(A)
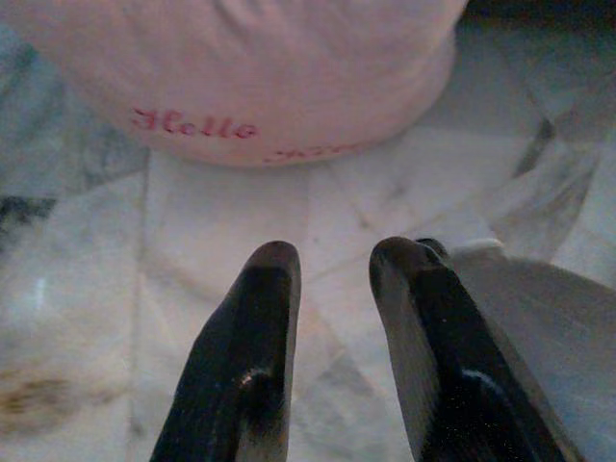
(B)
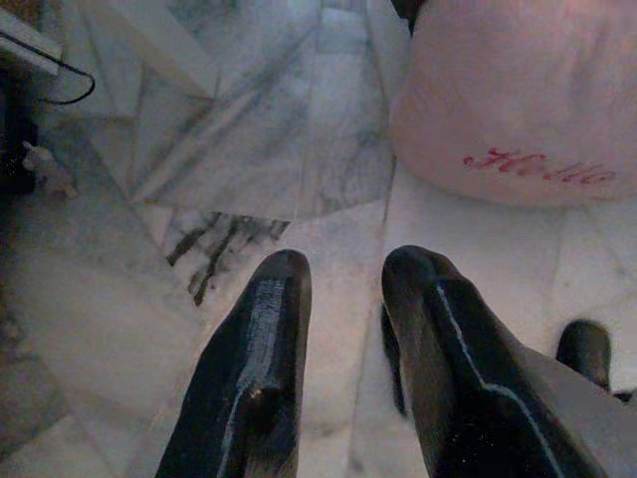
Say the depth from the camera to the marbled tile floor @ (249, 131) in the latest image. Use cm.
66.8
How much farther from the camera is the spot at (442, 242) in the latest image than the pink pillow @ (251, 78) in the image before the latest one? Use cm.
27.5
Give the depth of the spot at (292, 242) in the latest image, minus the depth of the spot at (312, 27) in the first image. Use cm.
34.5
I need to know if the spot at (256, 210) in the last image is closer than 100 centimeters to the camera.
yes
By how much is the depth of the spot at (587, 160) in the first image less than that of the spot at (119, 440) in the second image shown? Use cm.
9.9
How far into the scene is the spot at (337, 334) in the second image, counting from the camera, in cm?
64.0
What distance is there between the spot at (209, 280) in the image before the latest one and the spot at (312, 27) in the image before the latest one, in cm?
42.8
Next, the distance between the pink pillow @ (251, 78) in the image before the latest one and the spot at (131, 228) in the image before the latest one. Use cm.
39.1
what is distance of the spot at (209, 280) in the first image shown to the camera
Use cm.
62.3
